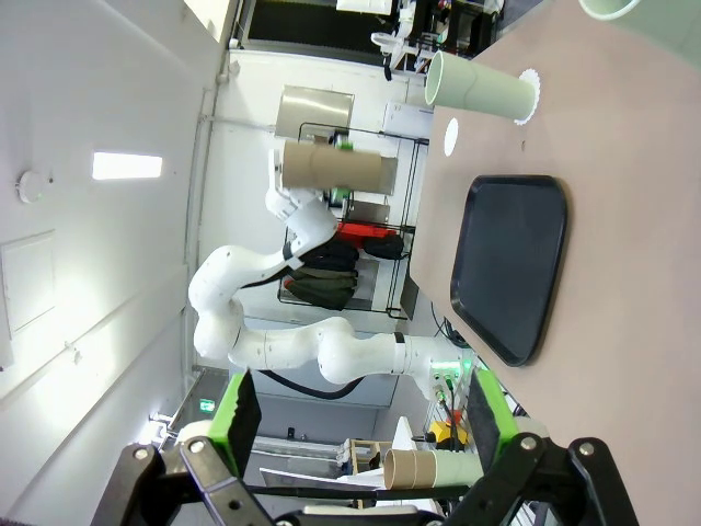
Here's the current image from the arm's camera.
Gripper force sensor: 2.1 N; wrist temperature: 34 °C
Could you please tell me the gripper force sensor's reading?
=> The gripper force sensor reads 2.1 N.
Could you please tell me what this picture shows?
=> It shows a sideways view of a room with a white robot arm beside a light brown table that holds a black tray and pale green cups.
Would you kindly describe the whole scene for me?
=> The view is turned on its side, with a light brown tabletop on the right holding a black tray and pale green cups. A white robot arm is in the middle holding a brown cylindrical object, and a gripper with green and black fingertips reaches in from the bottom edge, with a pale green and brown cylindrical object between the fingertips. Behind them are white walls, a lit ceiling and a wire rack with bags or clothing on it.
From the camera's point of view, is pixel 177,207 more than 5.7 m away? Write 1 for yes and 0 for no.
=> 0
